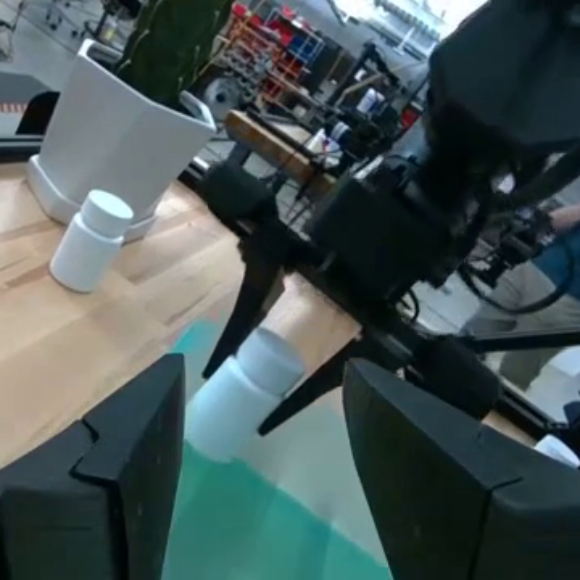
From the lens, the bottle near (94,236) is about 38.4 centimeters away.
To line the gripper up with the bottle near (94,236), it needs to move 10.7 centimeters left.
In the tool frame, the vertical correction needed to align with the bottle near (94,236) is 3.5 centimeters down.
